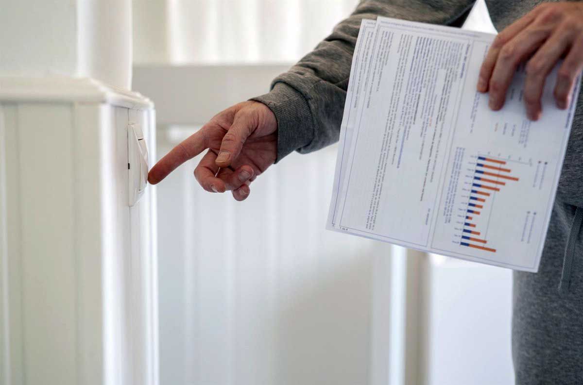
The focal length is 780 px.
[request] how long the light switch plate at x=136, y=162 is? Reply in plain English.
[reply] The longest side of the light switch plate at x=136, y=162 is approximately 3.3 in.
[request] How far into the scene is the light switch plate at x=136, y=162, counting from the camera? Reply in plain English.
[reply] The range from the camera to the light switch plate at x=136, y=162 is 32.8 in.
